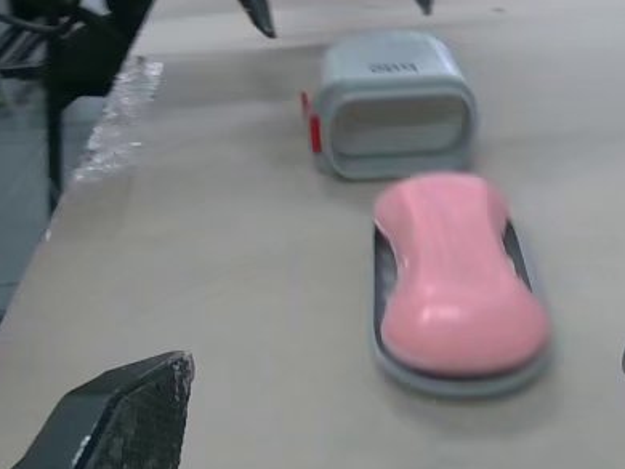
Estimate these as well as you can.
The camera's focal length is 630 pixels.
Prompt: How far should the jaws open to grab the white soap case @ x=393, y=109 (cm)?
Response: Just about 7.0 cm.

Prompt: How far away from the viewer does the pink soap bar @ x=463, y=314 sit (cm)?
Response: About 18.1 cm.

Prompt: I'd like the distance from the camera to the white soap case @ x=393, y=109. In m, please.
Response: About 0.261 m from the camera.

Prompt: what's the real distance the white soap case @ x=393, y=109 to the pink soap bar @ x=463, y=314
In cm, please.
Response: Just about 11.7 cm.

